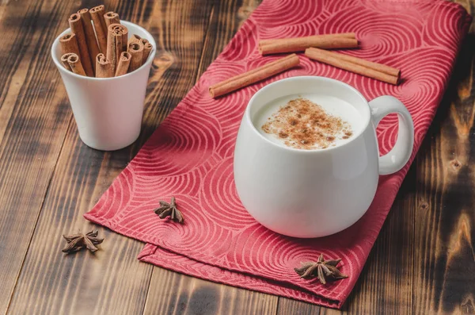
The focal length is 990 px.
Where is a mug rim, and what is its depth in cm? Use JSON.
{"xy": [311, 78], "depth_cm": 66.6}
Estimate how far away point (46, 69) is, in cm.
80.4
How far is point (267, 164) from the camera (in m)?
0.624
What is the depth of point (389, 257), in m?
0.654
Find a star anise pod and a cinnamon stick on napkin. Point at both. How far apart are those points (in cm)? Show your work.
Star anise pod: at (321, 270), depth ≈ 63.2 cm
Cinnamon stick on napkin: at (355, 65), depth ≈ 78.6 cm
Offset across the image ≈ 15.0 cm
Depth offset = 78.6 − 63.2 = 15.4 cm
Total distance = √(offset across the image² + depth offset²) = √(15.0² + 15.4²) = 21.5 cm
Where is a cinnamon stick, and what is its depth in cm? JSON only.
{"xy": [307, 44], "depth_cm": 80.6}
